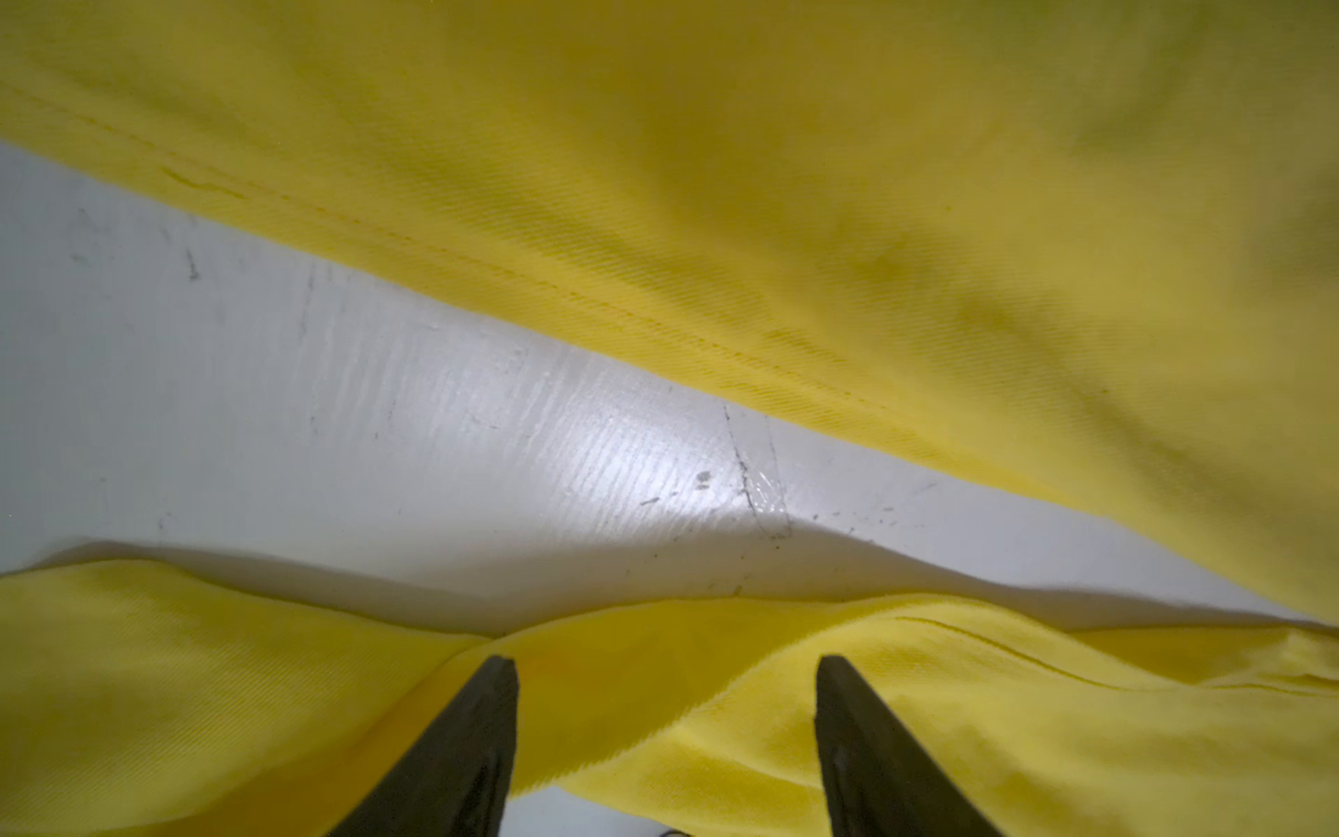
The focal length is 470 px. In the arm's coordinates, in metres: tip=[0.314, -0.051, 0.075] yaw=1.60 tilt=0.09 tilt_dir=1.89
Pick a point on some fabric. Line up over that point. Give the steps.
Fabric: at (969, 231)
Where the gripper would land: (645, 492)
Gap right in the picture ≈ 0.083 m
Gap up in the picture ≈ 0.077 m
Picture right, in the arm's axes = (cos(yaw), sin(yaw)) = (cos(1.60), sin(1.60)) = (-0.029, 1.000)
Picture up, in the arm's axes = (-sin(yaw), cos(yaw)) = (-1.000, -0.029)
Move = gap right · picture right + gap up · picture up = 0.083 · (-0.029, 1.000) + 0.077 · (-1.000, -0.029) = (-0.079, 0.081) m
Target = tip + move = (0.314, -0.051) + (-0.079, 0.081) = (0.235, 0.030) m
Length of the move = √((-0.079)² + 0.081²) = 0.113 m
Lined up before the move (within 0.02 m)? 0.113 ≥ 0.02, so no
